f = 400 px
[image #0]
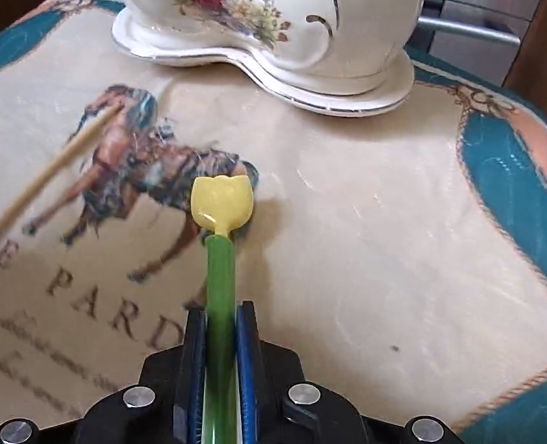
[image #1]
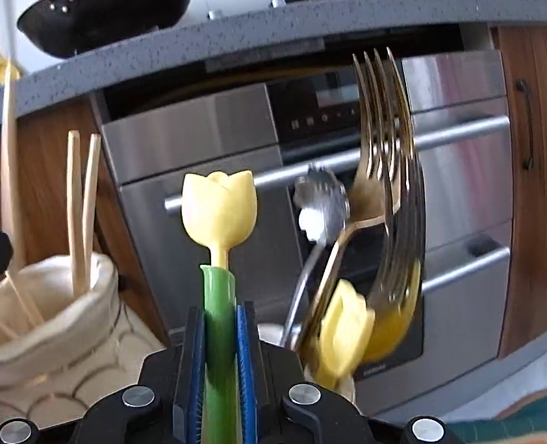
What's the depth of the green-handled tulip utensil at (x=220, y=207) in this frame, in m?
0.141 metres
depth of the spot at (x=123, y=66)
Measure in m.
0.379 metres
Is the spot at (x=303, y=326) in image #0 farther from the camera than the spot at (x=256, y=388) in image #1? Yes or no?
yes
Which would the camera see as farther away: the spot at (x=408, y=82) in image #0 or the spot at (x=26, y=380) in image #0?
the spot at (x=408, y=82) in image #0
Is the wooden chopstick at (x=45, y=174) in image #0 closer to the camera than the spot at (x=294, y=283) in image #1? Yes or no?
yes
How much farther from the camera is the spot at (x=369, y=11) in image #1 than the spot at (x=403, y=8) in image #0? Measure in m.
0.277 metres
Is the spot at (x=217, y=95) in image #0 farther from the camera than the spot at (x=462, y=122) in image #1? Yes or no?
no
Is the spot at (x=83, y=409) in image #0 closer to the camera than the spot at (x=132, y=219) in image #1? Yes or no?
yes
